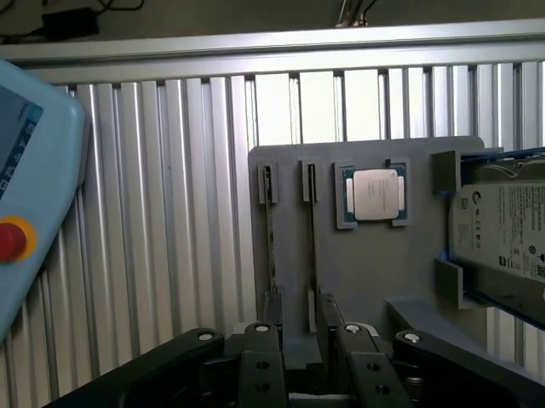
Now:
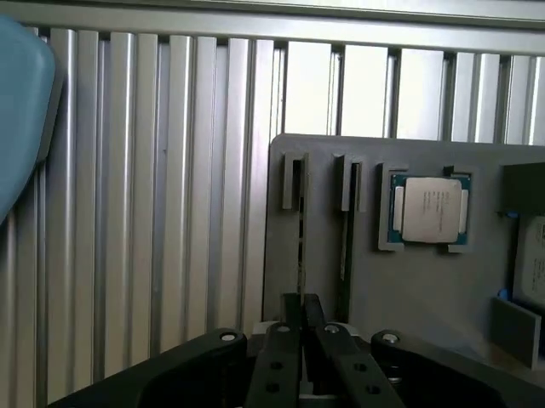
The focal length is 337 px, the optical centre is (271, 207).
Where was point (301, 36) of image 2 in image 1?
[264, 69]
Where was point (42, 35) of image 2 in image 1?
[70, 90]
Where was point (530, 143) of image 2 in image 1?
[455, 133]
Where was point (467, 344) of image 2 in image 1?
[418, 297]
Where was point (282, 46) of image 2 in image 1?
[251, 78]
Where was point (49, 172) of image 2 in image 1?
[85, 193]
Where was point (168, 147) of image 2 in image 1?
[171, 165]
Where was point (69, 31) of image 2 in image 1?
[90, 85]
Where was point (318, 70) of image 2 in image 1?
[280, 94]
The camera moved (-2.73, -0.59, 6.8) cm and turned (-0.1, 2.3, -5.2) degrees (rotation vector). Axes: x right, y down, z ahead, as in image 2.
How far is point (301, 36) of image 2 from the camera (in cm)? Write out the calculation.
In image 1: (264, 69)
Lens distortion: small
Without the rotation = (264, 69) rotated by (0.1, -2.3, 5.2) degrees = (263, 68)
Parallax in x = 263 - 301 = -38 px
Pixels from centre = 263 - 271 = -8 px
Depth = (focal length * move right - pixels from centre * move ahead) / parallax = (337 * (-2.73) - (-8) * 6.8) / (-38) = (-920.01 - (-54.4)) / (-38) = -865.61 / (-38) = 22.8 cm
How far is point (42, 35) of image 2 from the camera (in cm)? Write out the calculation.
In image 1: (70, 90)
Lens distortion: small
Without the rotation = (70, 90) rotated by (0.1, -2.3, 5.2) degrees = (63, 68)
Parallax in y = 68 - 35 = 33 px
Pixels from centre = 68 - 207 = -139 px
Depth = (focal length * move down - pixels from centre * move ahead) / parallax = (337 * (-0.59) - (-139) * 6.8) / 33 = (-198.83 - (-945.2)) / 33 = 746.37 / 33 = 22.6 cm
